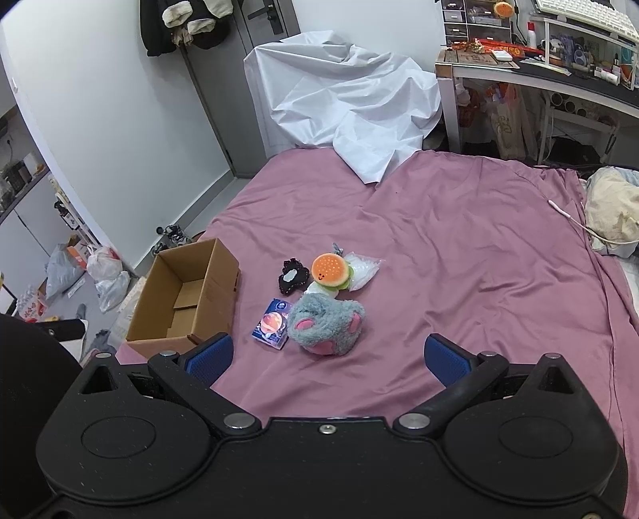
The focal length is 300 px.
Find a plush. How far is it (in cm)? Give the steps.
Position in the image: (324, 325)
Endpoints: (288, 317), (360, 333)
Apparent size = √((360 - 288)² + (333 - 317)²) = 74 px
Physical size ≈ 9.7 cm
Depth = focal length · physical size / apparent size = 300 · 9.7 / 74 = 39.3 cm
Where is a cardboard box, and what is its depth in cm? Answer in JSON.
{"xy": [187, 298], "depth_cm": 55.0}
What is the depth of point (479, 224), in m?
0.491
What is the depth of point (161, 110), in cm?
128.5
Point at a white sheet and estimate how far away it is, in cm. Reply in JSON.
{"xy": [320, 90], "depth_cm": 86.6}
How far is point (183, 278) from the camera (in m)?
0.577
